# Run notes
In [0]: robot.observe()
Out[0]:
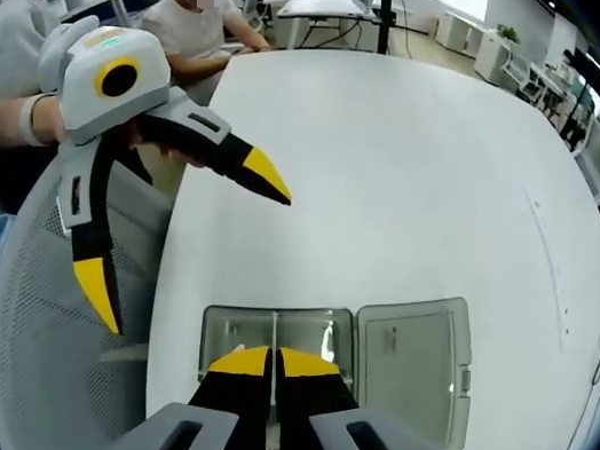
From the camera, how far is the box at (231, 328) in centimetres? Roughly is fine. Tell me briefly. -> Approximately 17 centimeters.
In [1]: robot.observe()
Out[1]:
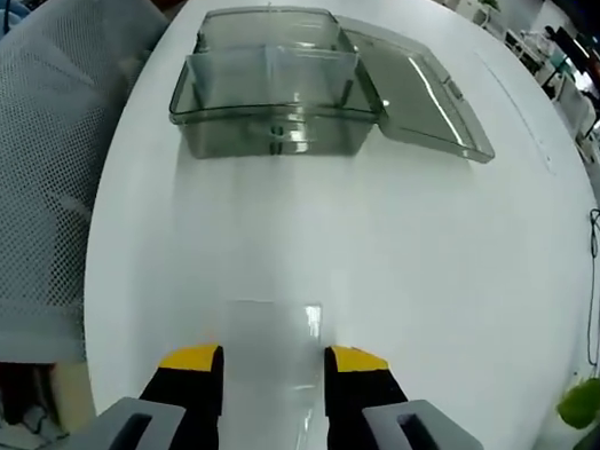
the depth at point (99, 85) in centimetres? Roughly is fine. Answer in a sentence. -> That's 17 centimeters.
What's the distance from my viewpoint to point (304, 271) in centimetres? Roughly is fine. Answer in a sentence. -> The camera is 13 centimeters from point (304, 271).
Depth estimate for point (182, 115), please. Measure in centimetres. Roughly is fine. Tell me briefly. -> 10 centimeters from the camera.
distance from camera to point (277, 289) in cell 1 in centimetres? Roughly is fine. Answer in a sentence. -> I'd say 13 centimeters.
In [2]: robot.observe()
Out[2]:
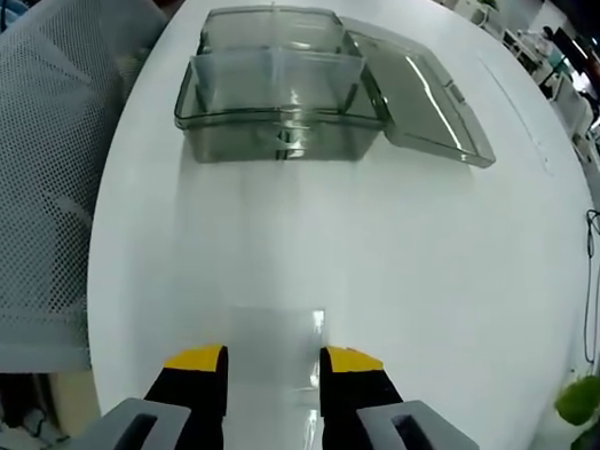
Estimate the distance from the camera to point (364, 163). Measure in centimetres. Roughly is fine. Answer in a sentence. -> The depth is 16 centimeters.
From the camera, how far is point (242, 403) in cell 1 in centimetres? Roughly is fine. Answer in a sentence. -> Its depth is about 10 centimeters.
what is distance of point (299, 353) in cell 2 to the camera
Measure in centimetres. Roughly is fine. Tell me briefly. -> 12 centimeters from the camera.
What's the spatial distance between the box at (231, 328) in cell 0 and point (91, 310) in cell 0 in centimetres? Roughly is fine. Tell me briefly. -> Best guess: 18 centimeters.
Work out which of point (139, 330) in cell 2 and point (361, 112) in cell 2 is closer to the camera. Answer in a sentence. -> It looks like point (139, 330) in cell 2 is nearer.
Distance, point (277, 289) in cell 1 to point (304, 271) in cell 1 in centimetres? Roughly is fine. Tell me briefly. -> ~2 centimeters
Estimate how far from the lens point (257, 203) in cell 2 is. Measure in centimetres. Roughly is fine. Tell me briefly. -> Roughly 14 centimeters.
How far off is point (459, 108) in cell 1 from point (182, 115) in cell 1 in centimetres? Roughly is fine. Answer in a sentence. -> It's about 22 centimeters.
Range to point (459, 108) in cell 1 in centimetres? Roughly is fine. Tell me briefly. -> 17 centimeters.
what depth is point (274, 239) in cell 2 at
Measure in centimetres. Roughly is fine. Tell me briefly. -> 14 centimeters.
